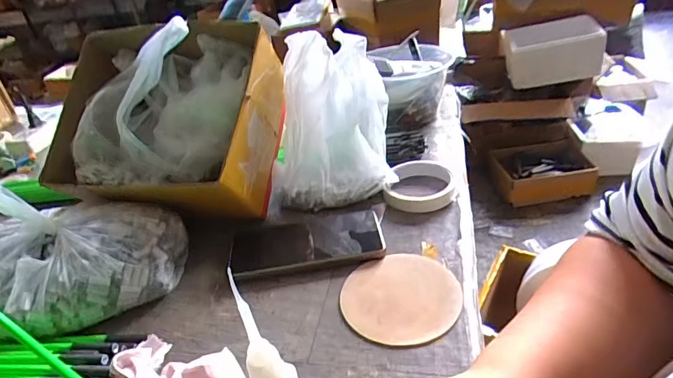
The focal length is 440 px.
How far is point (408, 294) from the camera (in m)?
0.40
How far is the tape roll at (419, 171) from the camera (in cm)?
53.9
